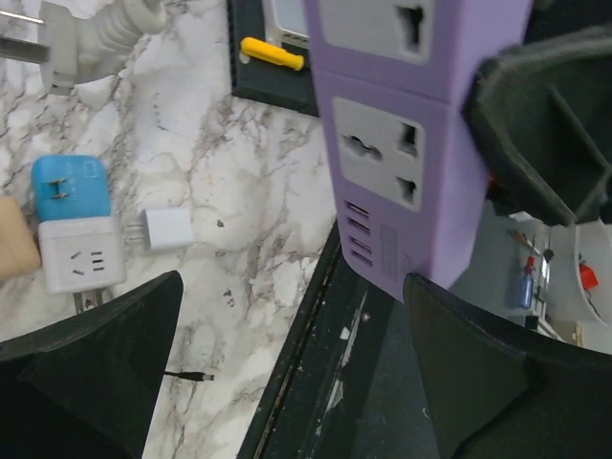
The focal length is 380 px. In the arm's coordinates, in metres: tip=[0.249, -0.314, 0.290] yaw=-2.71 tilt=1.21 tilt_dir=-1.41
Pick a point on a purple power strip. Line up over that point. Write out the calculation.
Purple power strip: pixel (394, 239)
Where the gripper would land: (138, 309)
Offset right in the image ~ 0.024 m
Offset up in the image ~ 0.013 m
Image right, in the arm's axes = (cos(yaw), sin(yaw)) = (cos(-2.71), sin(-2.71)) = (-0.908, -0.418)
Image up, in the arm's axes = (-sin(yaw), cos(yaw)) = (0.418, -0.908)
Move = offset right * image right + offset up * image up = 0.024 * (-0.908, -0.418) + 0.013 * (0.418, -0.908) = (-0.016, -0.022) m
New position = tip + move = (0.249, -0.314) + (-0.016, -0.022) = (0.233, -0.336) m
Length of the move = sqrt((-0.016)**2 + (-0.022)**2) = 0.027 m
Lined up already (within 0.02 m)? 0.027 >= 0.02, so no
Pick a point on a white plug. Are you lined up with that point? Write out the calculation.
White plug: pixel (81, 249)
Where the gripper would land: (138, 309)
Offset right in the image ~ -0.060 m
Offset up in the image ~ 0.042 m
Image right, in the arm's axes = (cos(yaw), sin(yaw)) = (cos(-2.71), sin(-2.71)) = (-0.908, -0.418)
Image up, in the arm's axes = (-sin(yaw), cos(yaw)) = (0.418, -0.908)
Move = offset right * image right + offset up * image up = -0.060 * (-0.908, -0.418) + 0.042 * (0.418, -0.908) = (0.072, -0.013) m
New position = tip + move = (0.249, -0.314) + (0.072, -0.013) = (0.321, -0.327) m
Length of the move = sqrt(0.072**2 + (-0.013)**2) = 0.073 m
Lined up (within 0.02 m)? 0.073 >= 0.02, so no
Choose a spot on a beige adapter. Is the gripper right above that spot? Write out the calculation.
Beige adapter: pixel (20, 257)
Where the gripper would land: (138, 309)
Offset right in the image ~ -0.097 m
Offset up in the image ~ 0.031 m
Image right, in the arm's axes = (cos(yaw), sin(yaw)) = (cos(-2.71), sin(-2.71)) = (-0.908, -0.418)
Image up, in the arm's axes = (-sin(yaw), cos(yaw)) = (0.418, -0.908)
Move = offset right * image right + offset up * image up = -0.097 * (-0.908, -0.418) + 0.031 * (0.418, -0.908) = (0.101, 0.012) m
New position = tip + move = (0.249, -0.314) + (0.101, 0.012) = (0.350, -0.302) m
Length of the move = sqrt(0.101**2 + 0.012**2) = 0.102 m
Lined up (within 0.02 m)? 0.102 >= 0.02, so no
